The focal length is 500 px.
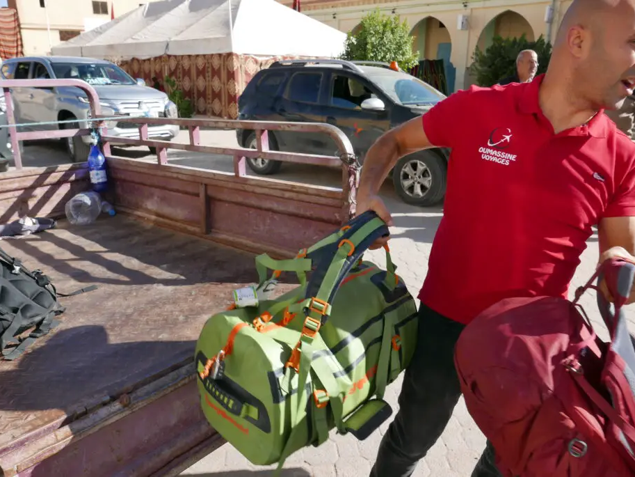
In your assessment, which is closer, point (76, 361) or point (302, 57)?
point (76, 361)

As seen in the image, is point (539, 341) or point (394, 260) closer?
point (539, 341)

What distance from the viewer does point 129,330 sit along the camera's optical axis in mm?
2350

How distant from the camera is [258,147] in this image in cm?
286

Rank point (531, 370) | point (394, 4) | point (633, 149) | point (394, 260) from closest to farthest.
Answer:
point (531, 370), point (633, 149), point (394, 260), point (394, 4)

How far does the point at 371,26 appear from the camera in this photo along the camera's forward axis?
15006 millimetres

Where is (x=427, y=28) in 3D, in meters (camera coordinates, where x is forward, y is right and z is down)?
(22.15, 4.81, -9.16)

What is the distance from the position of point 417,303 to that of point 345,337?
2913mm

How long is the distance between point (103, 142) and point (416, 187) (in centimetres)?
432

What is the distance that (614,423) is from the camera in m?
1.07

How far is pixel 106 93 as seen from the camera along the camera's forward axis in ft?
29.7

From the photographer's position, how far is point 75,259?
3221 millimetres

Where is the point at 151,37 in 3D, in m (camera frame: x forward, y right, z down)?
(16.31, -5.41, -6.54)

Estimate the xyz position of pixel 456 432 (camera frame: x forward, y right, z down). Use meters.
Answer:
(2.98, 0.82, 1.14)

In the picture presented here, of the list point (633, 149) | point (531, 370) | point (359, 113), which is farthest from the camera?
point (359, 113)

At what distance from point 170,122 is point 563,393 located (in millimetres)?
2795

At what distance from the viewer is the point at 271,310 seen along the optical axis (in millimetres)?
1634

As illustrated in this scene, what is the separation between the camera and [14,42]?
26.2 meters

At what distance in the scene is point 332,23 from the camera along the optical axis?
22546mm

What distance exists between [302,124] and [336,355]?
1427 mm

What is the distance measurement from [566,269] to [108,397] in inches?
62.6

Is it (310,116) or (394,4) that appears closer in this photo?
(310,116)

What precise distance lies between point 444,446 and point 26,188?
11.0 ft
